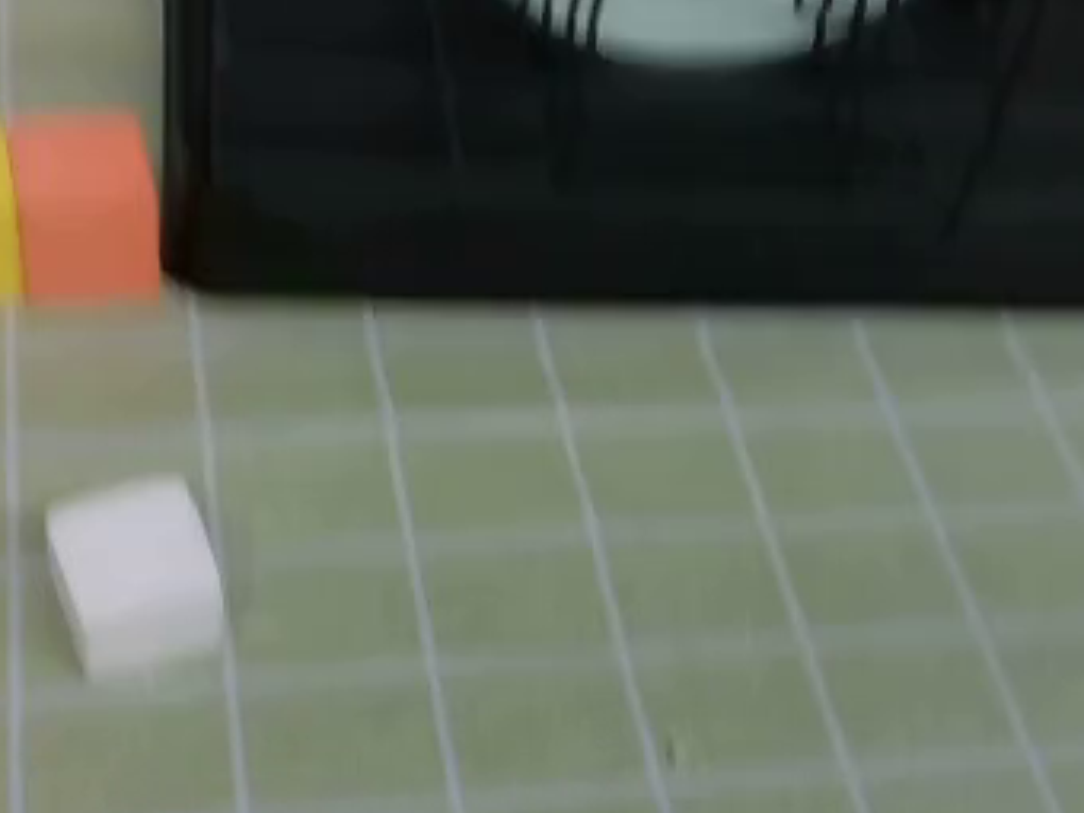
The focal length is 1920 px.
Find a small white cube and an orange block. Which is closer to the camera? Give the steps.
Small white cube: pixel (132, 556), depth ≈ 45.9 cm
Orange block: pixel (84, 164), depth ≈ 53.6 cm
Depths: 45.9 < 53.6
Answer: small white cube
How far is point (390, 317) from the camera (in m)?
0.57
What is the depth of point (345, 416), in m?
0.54
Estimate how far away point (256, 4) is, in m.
0.62
